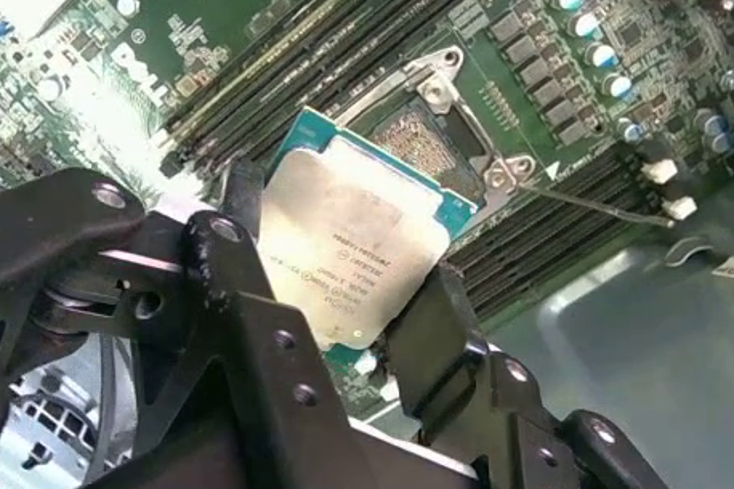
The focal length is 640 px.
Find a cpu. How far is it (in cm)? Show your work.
Pixel: (345, 255)
Edges: (264, 195), (420, 286)
Span in the image = √((420 − 264)² + (286 − 195)²) = 181 px
Actual span ≈ 4.1 cm
Distance = focal length × actual span / span in the image = 640 × 4.1 / 181 = 14.5 cm
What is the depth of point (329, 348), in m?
0.156
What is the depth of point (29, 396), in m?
0.320
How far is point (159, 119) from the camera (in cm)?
25.7
